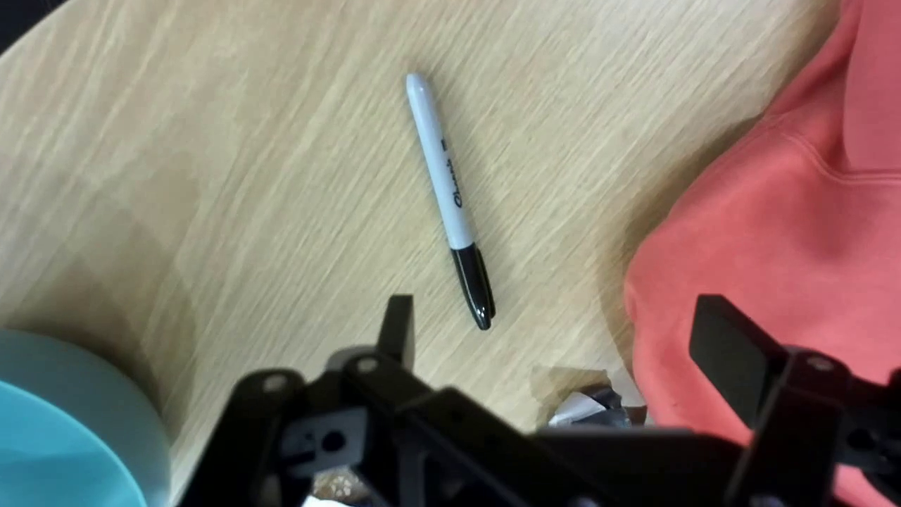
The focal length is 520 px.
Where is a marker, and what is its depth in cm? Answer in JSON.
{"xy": [450, 203], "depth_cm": 24.5}
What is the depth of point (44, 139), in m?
0.235
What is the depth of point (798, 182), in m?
0.254
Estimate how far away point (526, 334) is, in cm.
28.5
